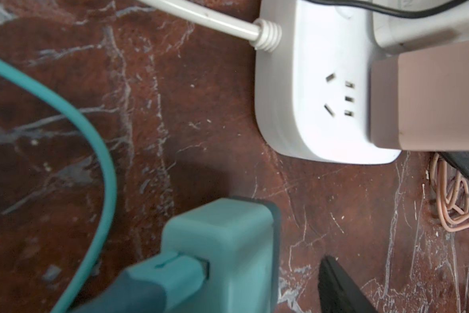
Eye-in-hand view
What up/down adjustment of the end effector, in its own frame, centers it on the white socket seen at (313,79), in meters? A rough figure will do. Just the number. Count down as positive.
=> -0.05
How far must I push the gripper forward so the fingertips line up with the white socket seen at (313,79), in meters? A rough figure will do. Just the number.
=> 0.05
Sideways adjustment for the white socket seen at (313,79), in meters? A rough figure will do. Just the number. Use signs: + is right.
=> +0.03
